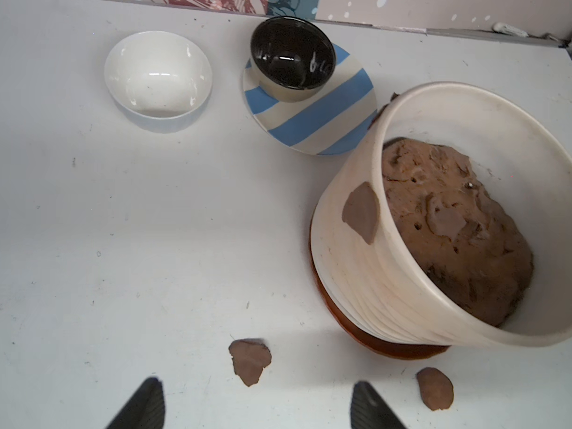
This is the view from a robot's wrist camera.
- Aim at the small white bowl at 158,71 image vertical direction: up
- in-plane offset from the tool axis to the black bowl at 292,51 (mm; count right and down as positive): (+45, -79)
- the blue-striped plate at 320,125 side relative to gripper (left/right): right
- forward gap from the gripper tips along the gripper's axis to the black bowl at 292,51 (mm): 424
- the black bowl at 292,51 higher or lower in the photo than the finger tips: higher
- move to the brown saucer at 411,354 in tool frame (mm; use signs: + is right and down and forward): (+163, +192, +178)
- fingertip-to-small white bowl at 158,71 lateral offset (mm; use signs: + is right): -128
